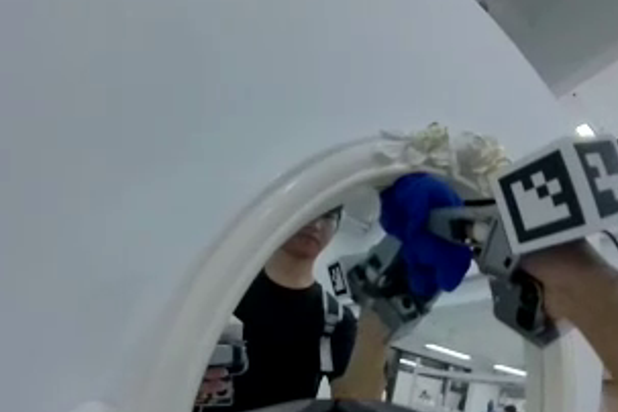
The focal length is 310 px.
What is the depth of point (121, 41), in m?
0.249
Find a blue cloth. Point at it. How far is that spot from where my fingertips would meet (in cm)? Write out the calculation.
Where the fingertips would meet: pixel (346, 387), depth ≈ 11.0 cm
Blue cloth: pixel (437, 264), depth ≈ 30.6 cm
Forward = object depth − fingertip depth = 30.6 − 11.0 = 19.6 cm
Right of the fingertips ≈ 10.8 cm
Down from the fingertips ≈ -3.5 cm
Straight-line distance = √(forward² + right² + down²) = √(19.6² + 10.8² + (-3.5)²) = 22.7 cm
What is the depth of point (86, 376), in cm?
18.5
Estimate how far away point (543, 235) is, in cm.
17.5
